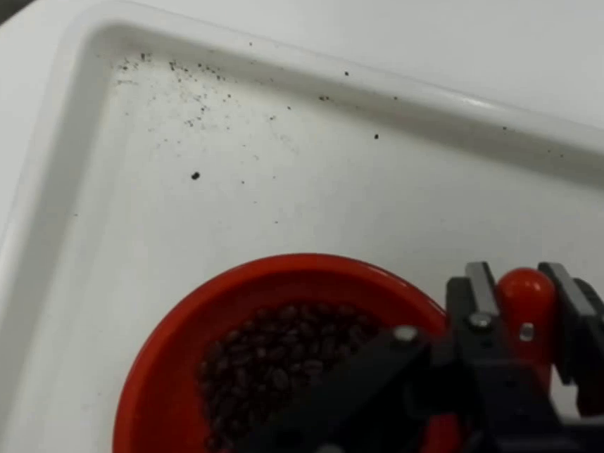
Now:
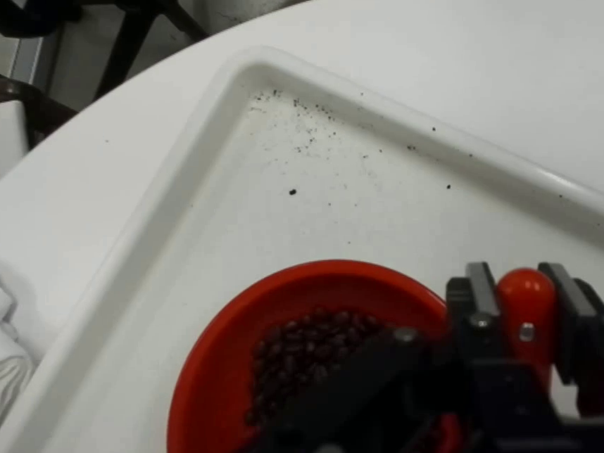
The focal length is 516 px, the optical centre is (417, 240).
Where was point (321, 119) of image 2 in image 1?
[208, 81]
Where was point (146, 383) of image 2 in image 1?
[80, 428]
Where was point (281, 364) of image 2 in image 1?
[231, 378]
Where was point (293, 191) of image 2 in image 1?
[195, 175]
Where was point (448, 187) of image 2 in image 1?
[375, 137]
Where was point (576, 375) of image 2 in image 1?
on the gripper
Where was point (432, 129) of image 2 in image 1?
[345, 74]
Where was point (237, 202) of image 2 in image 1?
[131, 200]
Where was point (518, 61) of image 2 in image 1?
out of view
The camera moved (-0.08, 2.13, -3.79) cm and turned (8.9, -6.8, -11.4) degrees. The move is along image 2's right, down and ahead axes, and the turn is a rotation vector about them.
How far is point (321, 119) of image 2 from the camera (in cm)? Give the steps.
In image 1: (208, 81)
Lens distortion: small
Corrected for the turn = (208, 81) rotated by (-8.9, 6.8, 11.4) degrees = (307, 140)
Parallax in y = 140 - 119 = 21 px
Pixels from centre = 140 - 240 = -100 px
Depth = (focal length * move down - pixels from centre * move ahead) / parallax = (516 * 2.13 - (-100) * (-3.79)) / 21 = (1099.08 - 379) / 21 = 720.08 / 21 = 34.3 cm
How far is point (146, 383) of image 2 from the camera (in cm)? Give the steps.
In image 1: (80, 428)
Lens distortion: small
Corrected for the turn = (80, 428) rotated by (-8.9, 6.8, 11.4) degrees = (108, 441)
Parallax in y = 441 - 383 = 58 px
Pixels from centre = 441 - 240 = 201 px
Depth = (focal length * move down - pixels from centre * move ahead) / parallax = (516 * 2.13 - 201 * (-3.79)) / 58 = (1099.08 - (-761.79)) / 58 = 1860.87 / 58 = 32.1 cm
